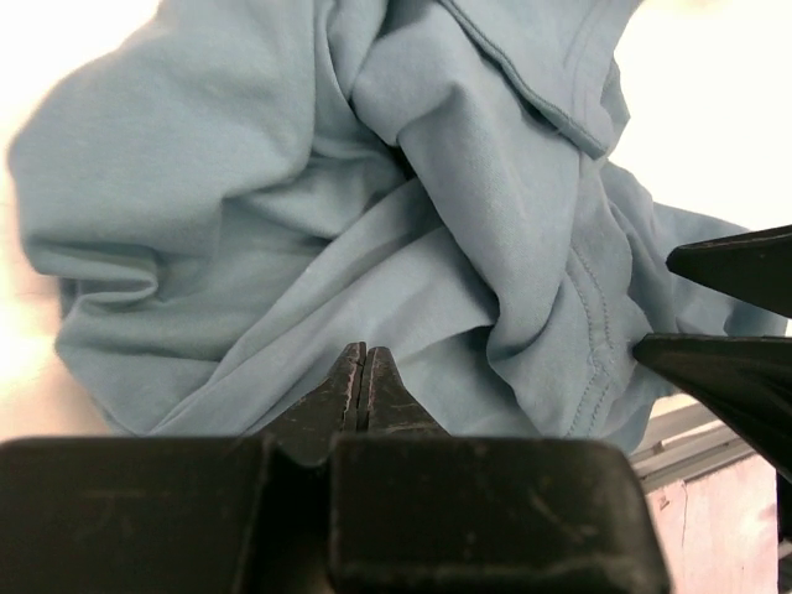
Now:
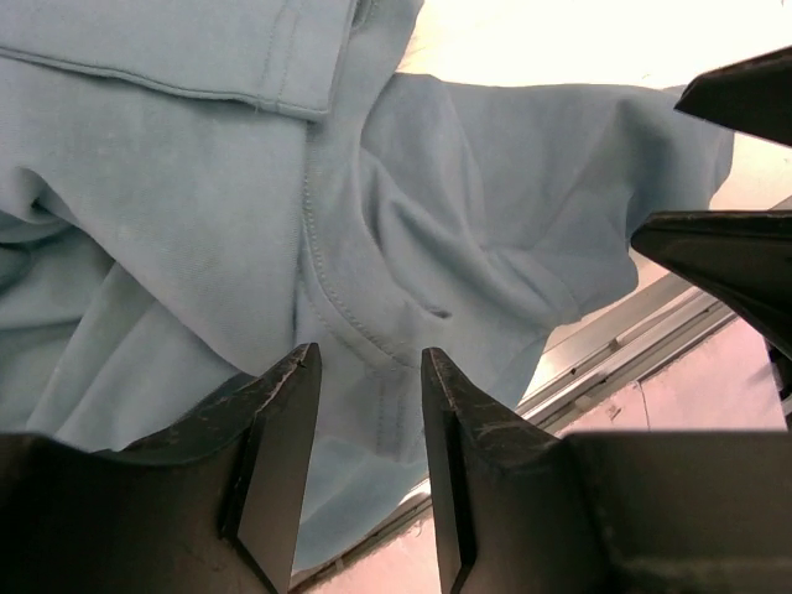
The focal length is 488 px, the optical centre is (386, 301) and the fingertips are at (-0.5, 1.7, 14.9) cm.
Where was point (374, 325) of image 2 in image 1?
[613, 318]
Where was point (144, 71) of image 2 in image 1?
[515, 65]
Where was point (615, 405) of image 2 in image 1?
[666, 496]
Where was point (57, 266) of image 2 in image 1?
[331, 187]
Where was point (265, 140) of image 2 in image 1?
[555, 154]
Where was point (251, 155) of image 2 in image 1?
[548, 159]
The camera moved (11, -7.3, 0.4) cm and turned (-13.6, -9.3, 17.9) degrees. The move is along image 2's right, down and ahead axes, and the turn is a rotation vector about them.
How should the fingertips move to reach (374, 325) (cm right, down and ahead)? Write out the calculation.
Match in image 1: (613, 318)
Lens distortion: small
With the camera's turn undone = (613, 318) rotated by (13.6, 9.3, -17.9) degrees = (703, 103)
Parallax in x = 703 - 374 = 329 px
Pixels from centre = 703 - 386 = 317 px
Depth = (focal length * move right - pixels from centre * move ahead) / parallax = (488 * 11 - 317 * 0.4) / 329 = (5368 - 126.8) / 329 = 5241.2 / 329 = 15.9 cm
Right of the camera = (x - centre x) * depth / focal length = (374 - 386) * 15.9 / 488 = -0.4 cm
Down from the camera = (y - centre y) * depth / focal length = (325 - 301) * 15.9 / 488 = 0.8 cm
From the fingertips = (right, down, depth) - fingertips = (-0.4, 0.8, 15.9) - (-0.5, 1.7, 14.9) = (0.1, -0.9, 1.0) cm
Is that point where the fingertips would close? maybe
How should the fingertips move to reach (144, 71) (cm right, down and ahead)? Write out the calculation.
Match in image 1: (515, 65)
Lens distortion: small
With the camera's turn undone = (515, 65) rotated by (13.6, 9.3, -17.9) degrees = (515, -168)
Parallax in x = 515 - 144 = 371 px
Pixels from centre = 515 - 386 = 129 px
Depth = (focal length * move right - pixels from centre * move ahead) / parallax = (488 * 11 - 129 * 0.4) / 371 = (5368 - 51.6) / 371 = 5316.4 / 371 = 14.3 cm
Right of the camera: about -7.2 cm
Down from the camera: about -6.9 cm
From the fingertips = (right, down, depth) - fingertips = (-7.2, -6.9, 14.3) - (-0.5, 1.7, 14.9) = (-6.7, -8.6, -0.6) cm
Is that point where the fingertips would close? no
